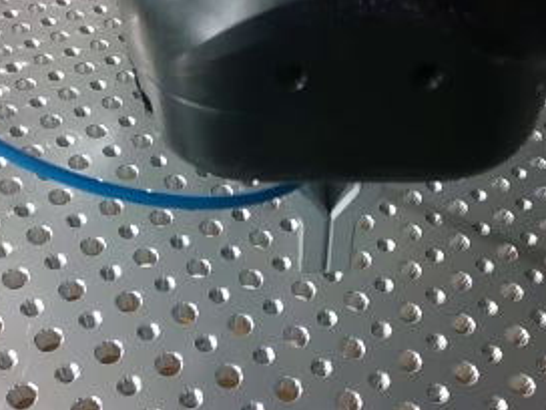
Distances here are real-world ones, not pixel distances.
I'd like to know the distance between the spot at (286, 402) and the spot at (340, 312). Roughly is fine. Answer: 4 centimeters
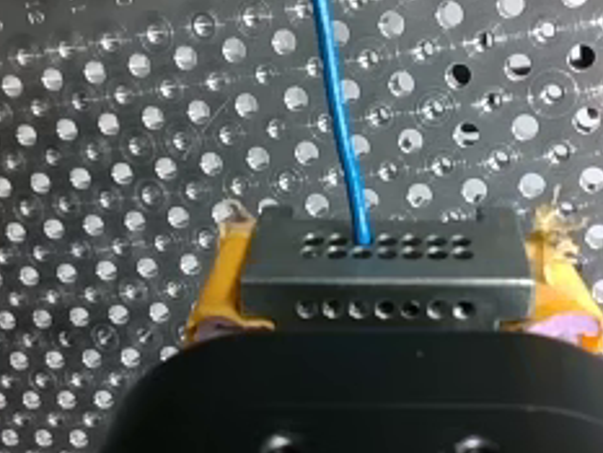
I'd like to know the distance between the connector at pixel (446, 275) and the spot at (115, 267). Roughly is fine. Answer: 25 centimeters
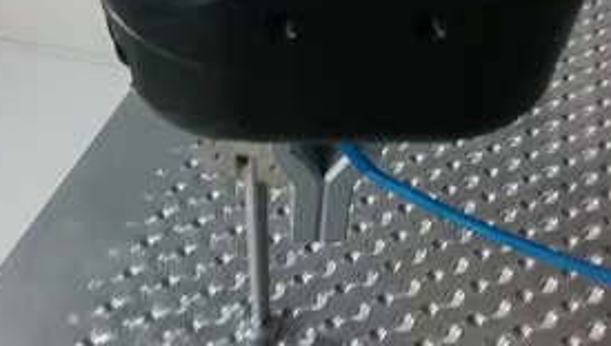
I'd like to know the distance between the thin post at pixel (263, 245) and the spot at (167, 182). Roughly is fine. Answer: 12 centimeters
